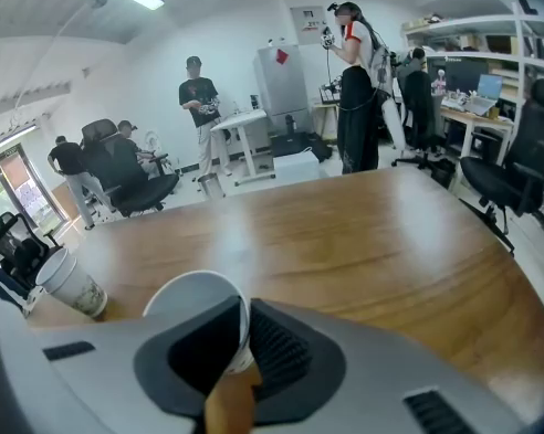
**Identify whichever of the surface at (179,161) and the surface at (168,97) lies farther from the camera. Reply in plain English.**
Between the surface at (179,161) and the surface at (168,97), the one lying at greater depth is the surface at (179,161).

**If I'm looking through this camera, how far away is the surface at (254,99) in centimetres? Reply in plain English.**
The distance from the camera to the surface at (254,99) is 220cm.

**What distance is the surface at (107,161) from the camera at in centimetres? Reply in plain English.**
Relative to the camera, the surface at (107,161) sits at a depth of 97cm.

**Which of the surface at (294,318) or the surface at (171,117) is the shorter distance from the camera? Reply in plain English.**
Comparing how far the surface at (294,318) and the surface at (171,117) are from the camera, the nearer is the surface at (294,318).

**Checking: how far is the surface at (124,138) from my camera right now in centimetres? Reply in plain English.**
The surface at (124,138) lies at roughly 113cm from the camera.

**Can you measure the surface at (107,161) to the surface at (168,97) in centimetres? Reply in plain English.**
Straight-line distance, the surface at (107,161) to the surface at (168,97): 180cm.

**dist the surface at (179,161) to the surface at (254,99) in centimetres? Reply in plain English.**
From the surface at (179,161) to the surface at (254,99) it is 170cm.

